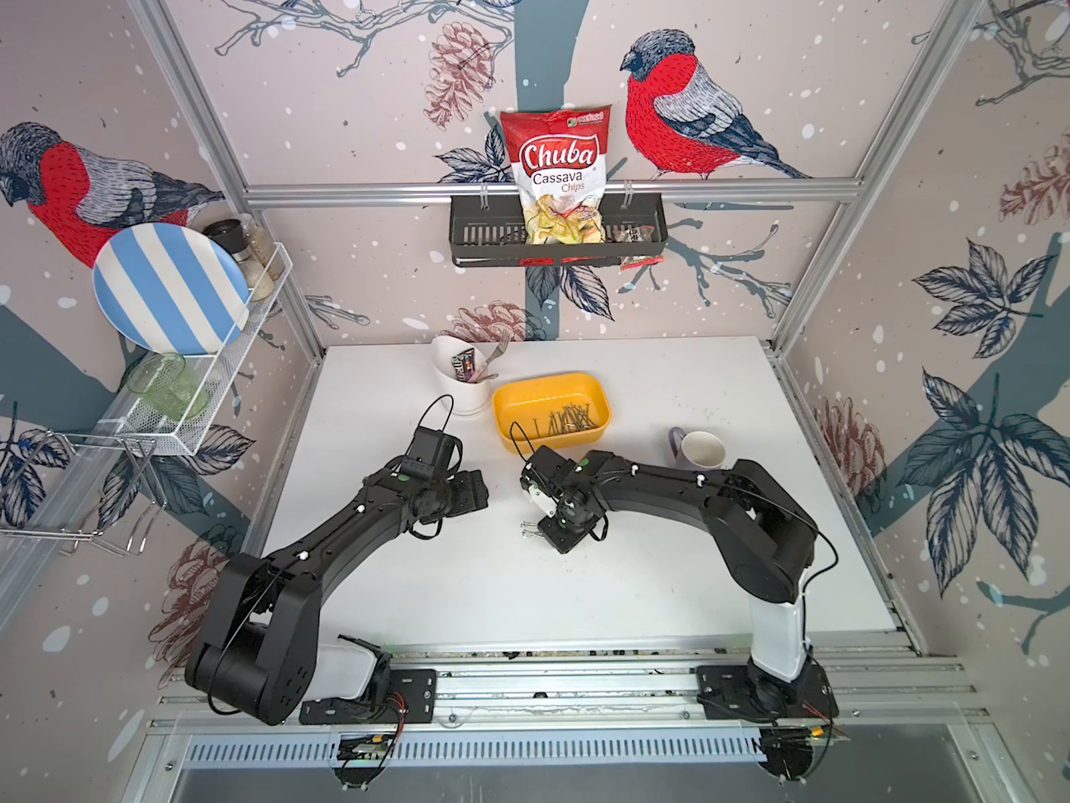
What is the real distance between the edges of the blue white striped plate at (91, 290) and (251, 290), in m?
0.204
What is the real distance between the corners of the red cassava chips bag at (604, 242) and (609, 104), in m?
0.222
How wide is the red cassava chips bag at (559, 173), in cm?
15.9
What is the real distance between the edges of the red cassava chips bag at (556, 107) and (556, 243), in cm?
21.7
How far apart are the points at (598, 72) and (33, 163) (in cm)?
80.1
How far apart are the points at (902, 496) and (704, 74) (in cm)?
82.9
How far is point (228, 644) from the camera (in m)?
0.432
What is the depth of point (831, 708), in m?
0.732
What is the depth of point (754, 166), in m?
0.946
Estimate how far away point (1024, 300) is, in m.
0.661
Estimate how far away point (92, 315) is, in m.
0.664
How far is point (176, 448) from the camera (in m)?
0.651
